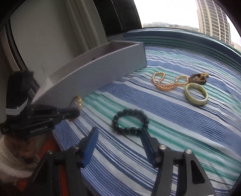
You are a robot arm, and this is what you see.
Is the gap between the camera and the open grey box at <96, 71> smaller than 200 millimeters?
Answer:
Nope
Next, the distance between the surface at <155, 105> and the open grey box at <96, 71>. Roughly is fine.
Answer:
Roughly 196 millimeters
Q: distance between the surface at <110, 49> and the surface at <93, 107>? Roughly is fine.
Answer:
Roughly 431 millimeters
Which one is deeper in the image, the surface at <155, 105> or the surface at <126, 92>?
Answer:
The surface at <126, 92>
